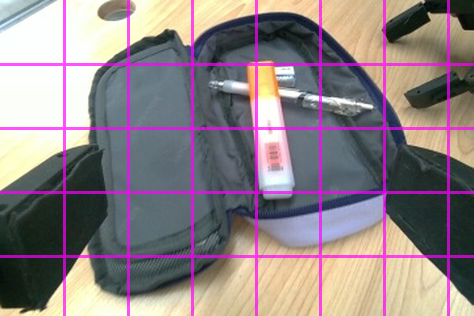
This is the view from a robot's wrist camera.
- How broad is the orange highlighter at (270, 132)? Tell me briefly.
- Approximately 0.024 meters.
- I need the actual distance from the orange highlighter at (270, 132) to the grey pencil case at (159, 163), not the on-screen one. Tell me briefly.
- approx 0.087 meters
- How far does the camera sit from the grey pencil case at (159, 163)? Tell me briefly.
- About 0.216 meters.
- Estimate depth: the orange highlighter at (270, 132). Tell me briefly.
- 0.218 meters.
